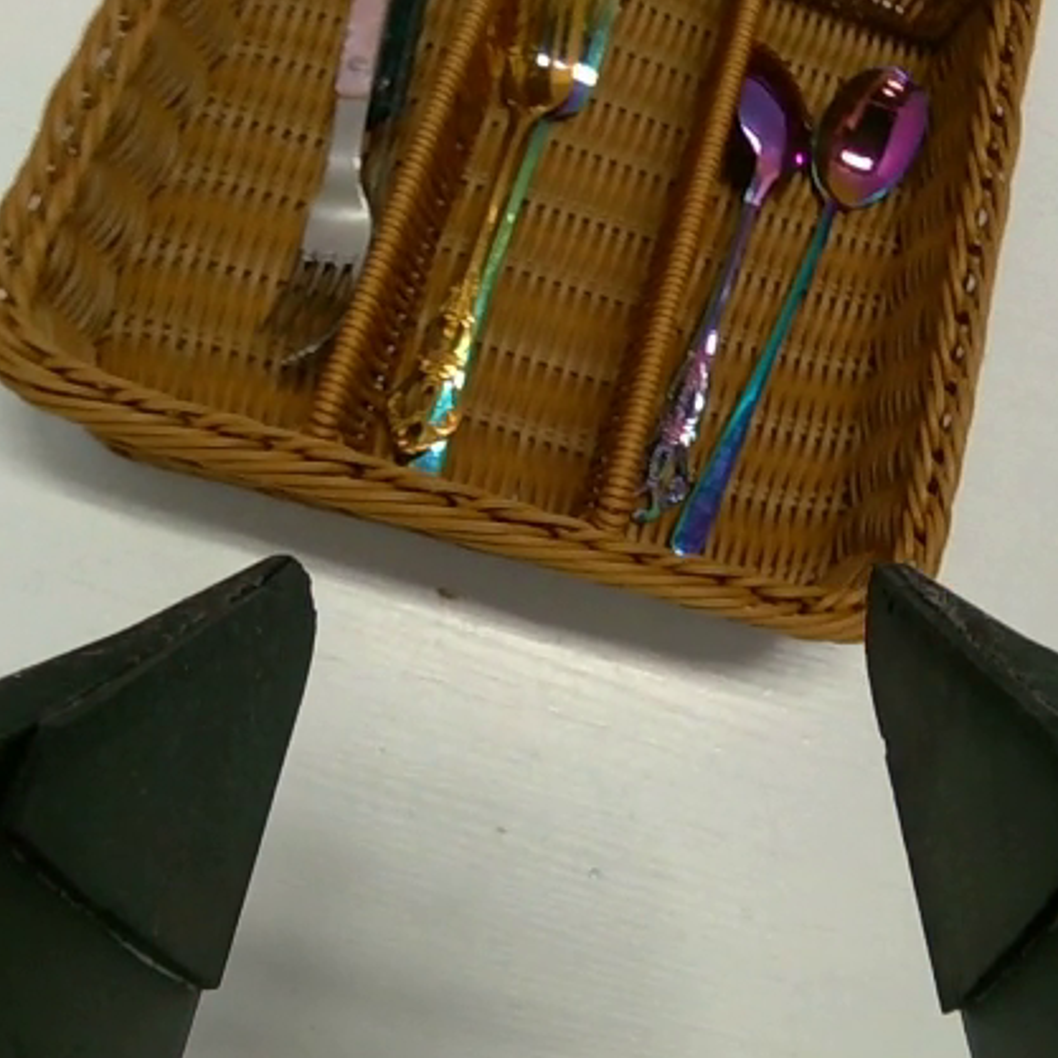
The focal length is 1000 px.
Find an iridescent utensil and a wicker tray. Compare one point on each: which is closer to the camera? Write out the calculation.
Iridescent utensil: pixel (874, 125), depth ≈ 37.4 cm
Wicker tray: pixel (140, 252), depth ≈ 33.3 cm
Compare the depths: 33.3 < 37.4
Closer: wicker tray
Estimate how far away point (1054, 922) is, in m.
0.083
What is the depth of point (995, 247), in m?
0.340
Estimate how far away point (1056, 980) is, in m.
0.083
